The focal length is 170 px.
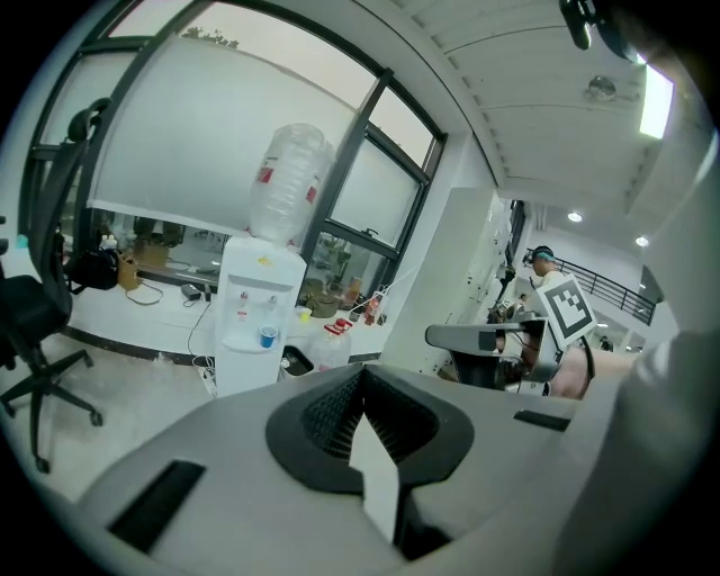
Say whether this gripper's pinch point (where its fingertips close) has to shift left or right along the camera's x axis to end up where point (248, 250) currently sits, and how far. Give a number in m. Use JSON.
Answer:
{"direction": "left", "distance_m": 0.391}

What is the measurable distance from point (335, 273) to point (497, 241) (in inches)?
63.56

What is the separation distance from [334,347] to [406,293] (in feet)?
2.975

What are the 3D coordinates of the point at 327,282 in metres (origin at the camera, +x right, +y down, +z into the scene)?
(-0.296, -0.030, 1.509)

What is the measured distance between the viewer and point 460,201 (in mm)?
1314

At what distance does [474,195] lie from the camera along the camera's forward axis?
122.2 centimetres

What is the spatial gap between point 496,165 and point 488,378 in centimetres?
296.7

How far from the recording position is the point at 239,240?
1.767 ft

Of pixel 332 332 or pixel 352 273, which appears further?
pixel 352 273

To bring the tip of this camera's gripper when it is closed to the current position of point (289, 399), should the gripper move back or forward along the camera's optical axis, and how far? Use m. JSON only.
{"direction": "back", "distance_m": 0.046}

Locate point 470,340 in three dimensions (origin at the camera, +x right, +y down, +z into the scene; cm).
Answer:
(12.0, 5.9, 16.2)

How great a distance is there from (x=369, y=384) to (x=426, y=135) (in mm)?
2326

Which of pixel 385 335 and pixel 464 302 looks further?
pixel 385 335

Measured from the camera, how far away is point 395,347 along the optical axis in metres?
1.604

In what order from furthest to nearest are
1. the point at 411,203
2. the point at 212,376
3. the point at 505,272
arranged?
the point at 505,272
the point at 411,203
the point at 212,376

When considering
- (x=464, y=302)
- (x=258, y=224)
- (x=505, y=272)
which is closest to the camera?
(x=258, y=224)

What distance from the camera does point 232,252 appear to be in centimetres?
48.4

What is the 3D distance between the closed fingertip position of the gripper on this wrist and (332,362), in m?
1.014

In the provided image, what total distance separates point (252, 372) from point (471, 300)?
181.1 centimetres

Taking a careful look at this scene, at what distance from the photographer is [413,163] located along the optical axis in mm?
1386

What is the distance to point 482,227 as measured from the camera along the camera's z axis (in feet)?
3.770

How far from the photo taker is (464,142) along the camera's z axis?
1324 mm

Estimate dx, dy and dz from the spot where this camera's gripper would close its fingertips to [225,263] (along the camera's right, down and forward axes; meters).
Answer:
(-0.465, -0.130, 0.374)

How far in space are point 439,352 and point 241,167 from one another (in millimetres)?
2182

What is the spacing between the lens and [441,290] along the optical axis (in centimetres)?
134.7

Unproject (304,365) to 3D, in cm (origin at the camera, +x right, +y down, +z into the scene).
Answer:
(-37.7, 52.7, 104.5)

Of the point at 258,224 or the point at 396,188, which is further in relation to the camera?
the point at 396,188
